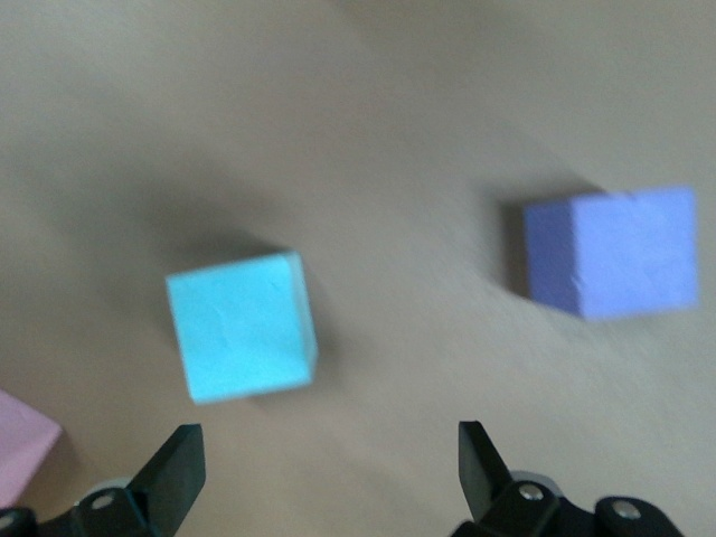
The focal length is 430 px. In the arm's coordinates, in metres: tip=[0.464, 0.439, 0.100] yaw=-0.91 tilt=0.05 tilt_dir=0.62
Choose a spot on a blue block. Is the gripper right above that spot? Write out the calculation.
Blue block: at (610, 256)
Going straight down, the gripper lands at: (341, 356)
Gap right in the picture ≈ 0.133 m
Gap up in the picture ≈ 0.061 m
Picture right, in the arm's axes = (cos(yaw), sin(yaw)) = (cos(-0.91), sin(-0.91)) = (0.614, -0.790)
Picture up, in the arm's axes = (-sin(yaw), cos(yaw)) = (0.790, 0.614)
Move = gap right · picture right + gap up · picture up = 0.133 · (0.614, -0.790) + 0.061 · (0.790, 0.614) = (0.130, -0.068) m
New position = tip + move = (0.464, 0.439) + (0.130, -0.068) = (0.594, 0.371) m
Length of the move = √(0.130² + (-0.068)²) = 0.147 m
Lined up (within 0.02 m)? 0.147 ≥ 0.02, so no
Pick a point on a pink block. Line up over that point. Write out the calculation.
Pink block: at (28, 433)
Going straight down, the gripper lands at: (341, 356)
Gap right in the picture ≈ -0.196 m
Gap up in the picture ≈ -0.045 m
Picture right, in the arm's axes = (cos(yaw), sin(yaw)) = (cos(-0.91), sin(-0.91)) = (0.614, -0.790)
Picture up, in the arm's axes = (-sin(yaw), cos(yaw)) = (0.790, 0.614)
Move = gap right · picture right + gap up · picture up = -0.196 · (0.614, -0.790) + (-0.045) · (0.790, 0.614) = (-0.156, 0.127) m
New position = tip + move = (0.464, 0.439) + (-0.156, 0.127) = (0.308, 0.566) m
Length of the move = √((-0.156)² + 0.127²) = 0.201 m
Lined up to begin with (within 0.02 m)? 0.201 ≥ 0.02, so no
